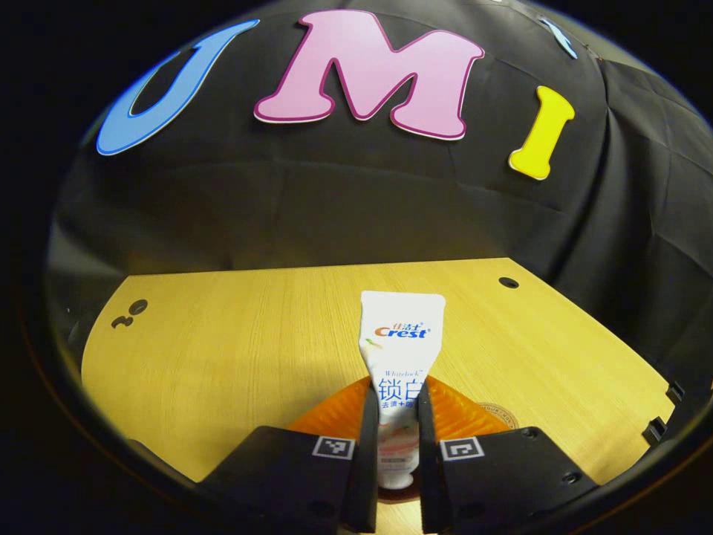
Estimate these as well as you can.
Prompt: If I drew a straight line from the surface at 296,186 to the surface at 518,421, how long would it be?
[A] 89 cm [B] 50 cm
Response: [B]

Prompt: what is distance of the surface at 296,186 to the camera
[A] 55 cm [B] 85 cm [C] 129 cm [D] 36 cm
Response: [D]

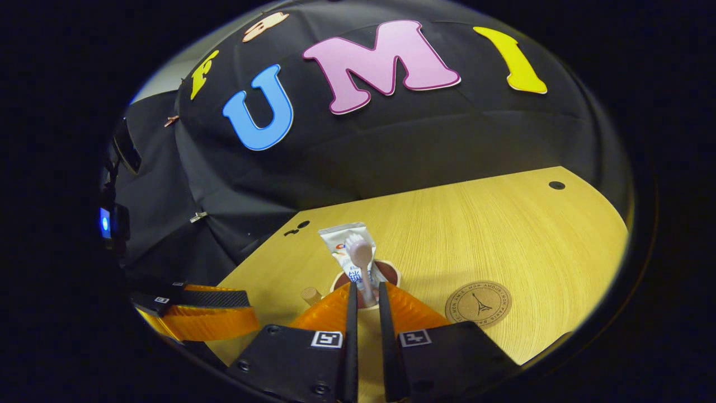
Prompt: If I drew a straight line from the surface at 333,248 to the surface at 279,262, how long would it be?
[A] 57 cm [B] 36 cm
Response: [B]

Prompt: what is distance of the surface at 279,262 to the camera
[A] 46 cm [B] 22 cm
Response: [A]

